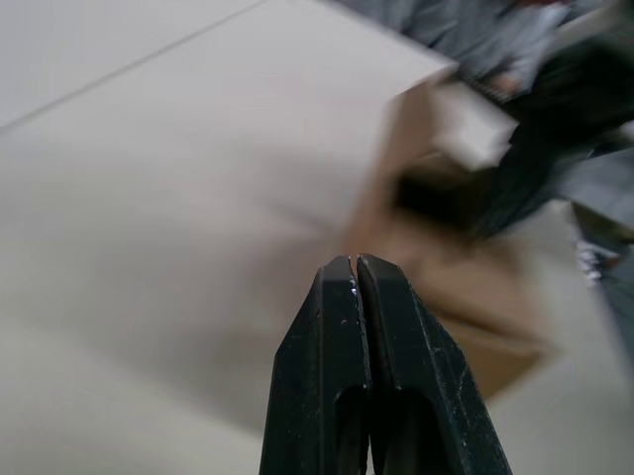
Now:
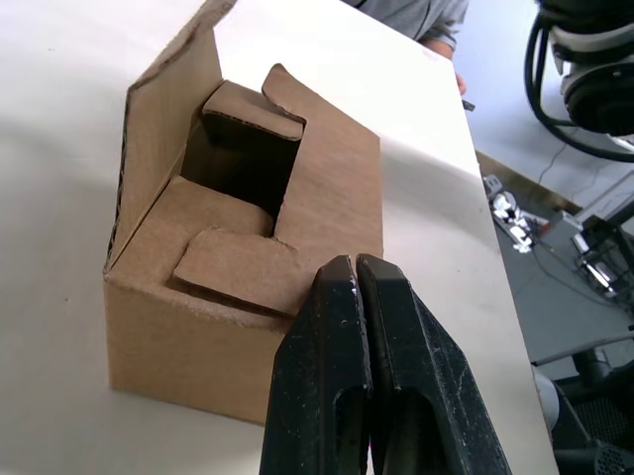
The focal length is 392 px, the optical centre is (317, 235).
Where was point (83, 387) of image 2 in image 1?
hidden
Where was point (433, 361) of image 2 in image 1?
on the gripper
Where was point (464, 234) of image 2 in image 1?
[564, 270]
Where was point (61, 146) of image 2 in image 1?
[244, 192]
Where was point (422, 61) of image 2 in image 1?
hidden
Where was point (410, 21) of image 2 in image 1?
[477, 59]
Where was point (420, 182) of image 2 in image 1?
hidden
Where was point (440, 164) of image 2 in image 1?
hidden
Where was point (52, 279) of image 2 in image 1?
[265, 298]
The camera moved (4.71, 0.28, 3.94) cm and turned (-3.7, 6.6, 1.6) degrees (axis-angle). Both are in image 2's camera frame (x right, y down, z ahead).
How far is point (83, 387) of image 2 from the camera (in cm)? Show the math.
Same point in image 1: hidden, so can't triangulate
Estimated depth ≈ 10.9 cm
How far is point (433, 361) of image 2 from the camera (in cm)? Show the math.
Same point in image 1: it moves with the camera, so can't triangulate
Estimated depth ≈ 6.1 cm
